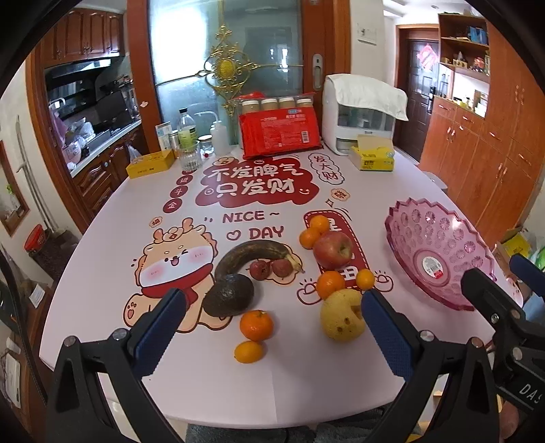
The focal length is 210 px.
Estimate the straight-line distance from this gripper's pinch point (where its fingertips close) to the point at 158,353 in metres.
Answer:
0.080

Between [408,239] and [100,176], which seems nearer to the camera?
[408,239]

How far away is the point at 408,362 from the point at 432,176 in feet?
5.884

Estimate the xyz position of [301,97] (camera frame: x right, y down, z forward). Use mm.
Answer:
(109, -477, 636)

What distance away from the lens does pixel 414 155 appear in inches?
96.88

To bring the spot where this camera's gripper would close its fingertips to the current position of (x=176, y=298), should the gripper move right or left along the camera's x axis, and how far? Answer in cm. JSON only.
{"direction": "left", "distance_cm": 5.0}

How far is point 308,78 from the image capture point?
650 mm

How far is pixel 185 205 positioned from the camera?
19.83 inches

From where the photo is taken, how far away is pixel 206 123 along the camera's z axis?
0.729 meters

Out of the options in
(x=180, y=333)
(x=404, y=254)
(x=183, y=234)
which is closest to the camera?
(x=180, y=333)

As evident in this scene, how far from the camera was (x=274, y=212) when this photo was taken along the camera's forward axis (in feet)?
1.531

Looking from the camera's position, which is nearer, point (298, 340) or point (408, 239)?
point (298, 340)

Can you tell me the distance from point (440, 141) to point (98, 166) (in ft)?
10.180

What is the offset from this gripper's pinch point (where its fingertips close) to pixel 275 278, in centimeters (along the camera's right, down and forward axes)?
(0.8, 4.4, 21.2)

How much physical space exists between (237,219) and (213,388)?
336 millimetres

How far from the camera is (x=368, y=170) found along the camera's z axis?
0.611 meters

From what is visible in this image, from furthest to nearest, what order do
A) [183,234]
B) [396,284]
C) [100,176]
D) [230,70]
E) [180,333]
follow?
[100,176] → [230,70] → [183,234] → [396,284] → [180,333]

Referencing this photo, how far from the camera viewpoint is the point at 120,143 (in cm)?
142.4

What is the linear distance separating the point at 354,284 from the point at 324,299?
69mm

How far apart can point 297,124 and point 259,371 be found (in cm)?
69.9

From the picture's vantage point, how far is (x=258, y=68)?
24.64 inches

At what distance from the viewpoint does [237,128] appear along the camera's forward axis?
2.509 ft

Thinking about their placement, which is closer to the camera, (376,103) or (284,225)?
(284,225)

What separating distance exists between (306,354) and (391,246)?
205 mm

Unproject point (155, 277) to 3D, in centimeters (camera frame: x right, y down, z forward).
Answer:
(-21.7, 8.7, 34.4)

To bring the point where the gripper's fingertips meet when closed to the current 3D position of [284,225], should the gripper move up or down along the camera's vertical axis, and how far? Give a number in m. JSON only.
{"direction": "up", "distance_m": 0.046}

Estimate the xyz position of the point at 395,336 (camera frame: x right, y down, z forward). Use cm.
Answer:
(5.2, 4.4, 6.9)
